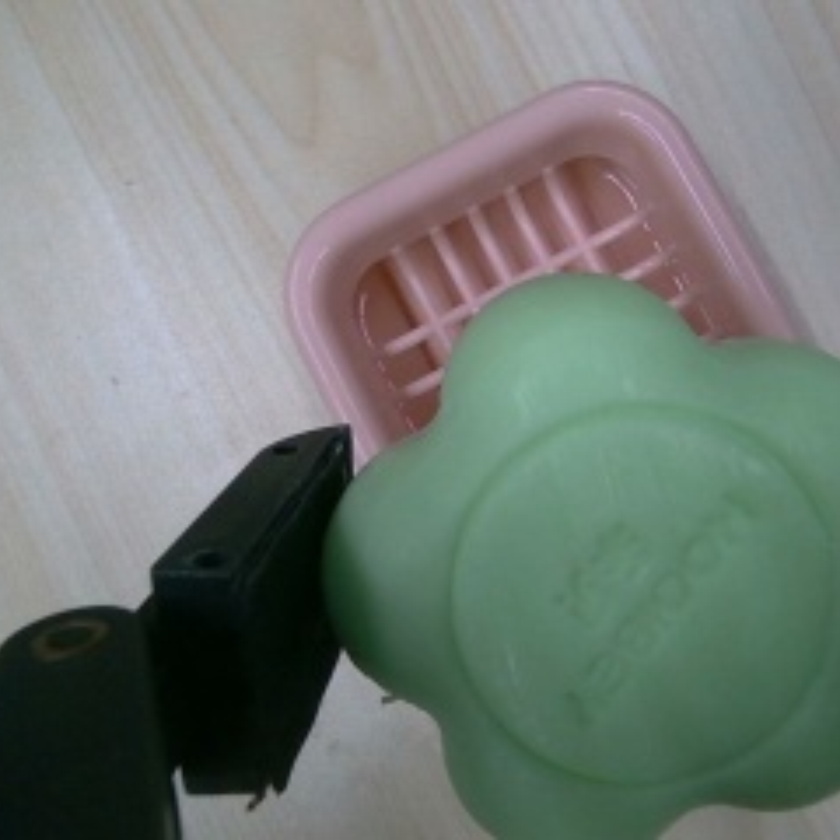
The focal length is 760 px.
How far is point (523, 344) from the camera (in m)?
0.074
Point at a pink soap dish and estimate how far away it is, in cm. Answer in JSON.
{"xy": [568, 190], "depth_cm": 15.4}
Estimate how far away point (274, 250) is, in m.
0.178
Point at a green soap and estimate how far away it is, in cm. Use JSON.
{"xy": [610, 547], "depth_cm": 7.0}
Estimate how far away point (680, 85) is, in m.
0.177
